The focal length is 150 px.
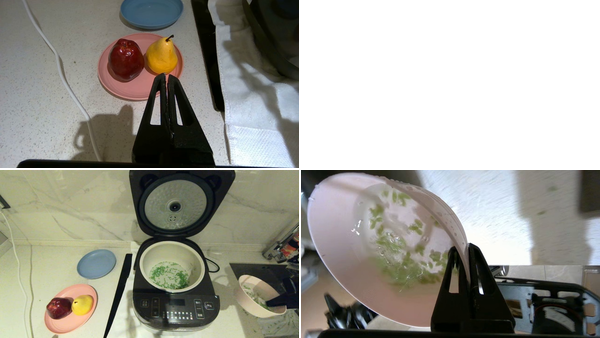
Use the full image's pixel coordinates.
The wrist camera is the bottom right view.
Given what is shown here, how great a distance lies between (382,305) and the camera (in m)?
0.18

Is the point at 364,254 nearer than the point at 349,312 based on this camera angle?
Yes

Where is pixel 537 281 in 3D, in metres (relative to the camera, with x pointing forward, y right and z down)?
(0.345, 0.200, 0.063)

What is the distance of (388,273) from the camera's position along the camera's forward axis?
0.638ft

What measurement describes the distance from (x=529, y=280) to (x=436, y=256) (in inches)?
11.05

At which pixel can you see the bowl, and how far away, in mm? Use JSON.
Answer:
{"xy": [336, 240], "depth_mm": 159}

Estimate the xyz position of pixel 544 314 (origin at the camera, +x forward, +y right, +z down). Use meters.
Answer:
(0.330, 0.206, 0.134)

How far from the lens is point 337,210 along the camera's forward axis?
0.468ft

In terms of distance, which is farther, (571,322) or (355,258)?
(571,322)

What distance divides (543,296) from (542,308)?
0.089 ft

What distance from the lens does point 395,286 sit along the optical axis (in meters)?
0.19

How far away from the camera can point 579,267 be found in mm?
286

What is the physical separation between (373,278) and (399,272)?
0.03 meters

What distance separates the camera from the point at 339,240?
16.2 centimetres

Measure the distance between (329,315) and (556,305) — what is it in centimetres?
74.2

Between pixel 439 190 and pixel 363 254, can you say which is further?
pixel 439 190

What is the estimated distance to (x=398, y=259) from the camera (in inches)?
7.49

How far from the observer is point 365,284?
7.18 inches
